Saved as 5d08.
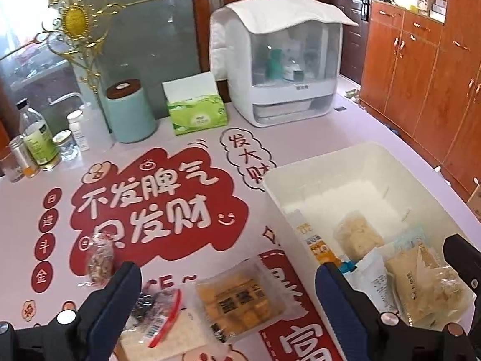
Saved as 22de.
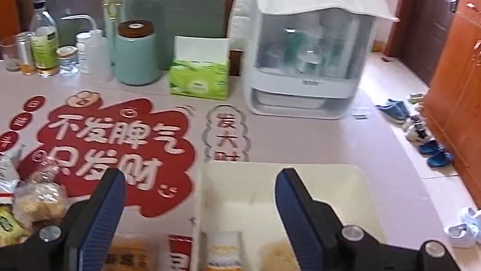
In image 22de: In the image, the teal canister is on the left.
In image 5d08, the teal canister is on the left.
